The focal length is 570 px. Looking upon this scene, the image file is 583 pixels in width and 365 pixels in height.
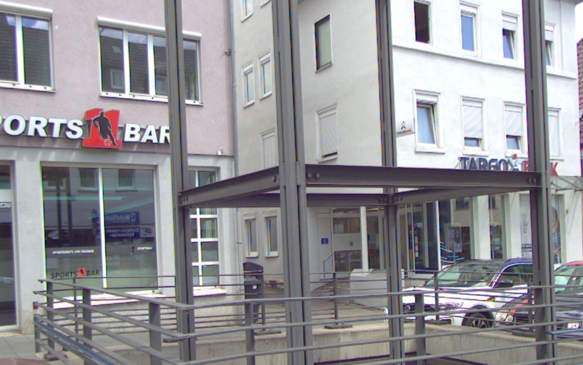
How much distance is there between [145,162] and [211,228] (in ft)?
8.37

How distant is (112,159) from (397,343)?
25.8 feet

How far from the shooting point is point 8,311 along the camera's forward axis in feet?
41.7

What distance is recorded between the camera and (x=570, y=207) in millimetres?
21338

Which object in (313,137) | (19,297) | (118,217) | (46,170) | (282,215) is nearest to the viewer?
(282,215)

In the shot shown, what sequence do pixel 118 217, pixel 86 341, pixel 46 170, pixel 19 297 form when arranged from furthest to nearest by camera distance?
1. pixel 118 217
2. pixel 46 170
3. pixel 19 297
4. pixel 86 341

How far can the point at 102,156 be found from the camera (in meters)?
11.9

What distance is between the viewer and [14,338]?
979 centimetres

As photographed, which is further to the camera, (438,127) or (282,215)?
(438,127)

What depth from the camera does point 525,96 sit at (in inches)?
190

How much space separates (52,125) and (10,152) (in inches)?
37.7

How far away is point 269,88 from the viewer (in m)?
3.31

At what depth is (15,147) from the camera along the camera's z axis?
35.8 feet

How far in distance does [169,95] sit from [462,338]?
3.92 metres

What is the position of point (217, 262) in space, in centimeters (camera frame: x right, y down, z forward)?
(-177, 184, 1332)

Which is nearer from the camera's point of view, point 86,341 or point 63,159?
point 86,341

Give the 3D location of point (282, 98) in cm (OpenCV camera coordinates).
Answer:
(-6, -46, 333)

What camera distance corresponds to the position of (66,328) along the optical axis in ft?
36.1

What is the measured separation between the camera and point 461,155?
56.3 feet

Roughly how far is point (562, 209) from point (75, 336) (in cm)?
1761

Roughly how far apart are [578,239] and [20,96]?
75.9ft

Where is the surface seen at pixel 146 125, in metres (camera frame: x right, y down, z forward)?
(-3.16, -1.19, 12.31)
